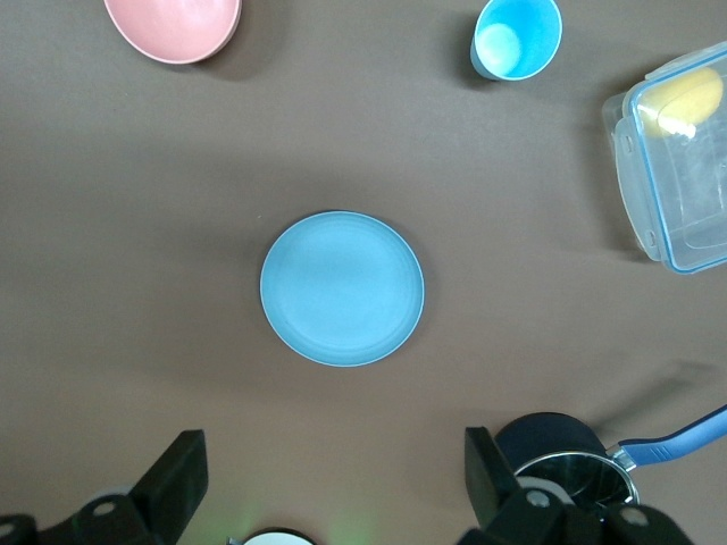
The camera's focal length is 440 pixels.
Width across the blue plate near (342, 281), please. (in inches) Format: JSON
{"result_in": 8}
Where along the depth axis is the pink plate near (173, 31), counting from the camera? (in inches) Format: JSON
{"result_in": 18}
